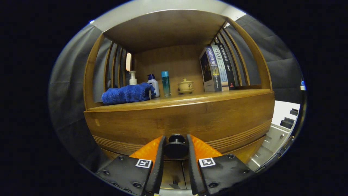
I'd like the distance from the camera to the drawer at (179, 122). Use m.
0.153

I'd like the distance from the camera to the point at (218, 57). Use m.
0.320

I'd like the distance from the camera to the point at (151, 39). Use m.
0.375

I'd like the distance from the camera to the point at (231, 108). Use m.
0.147

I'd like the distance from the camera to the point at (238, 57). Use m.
0.251

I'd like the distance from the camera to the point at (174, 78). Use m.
0.528

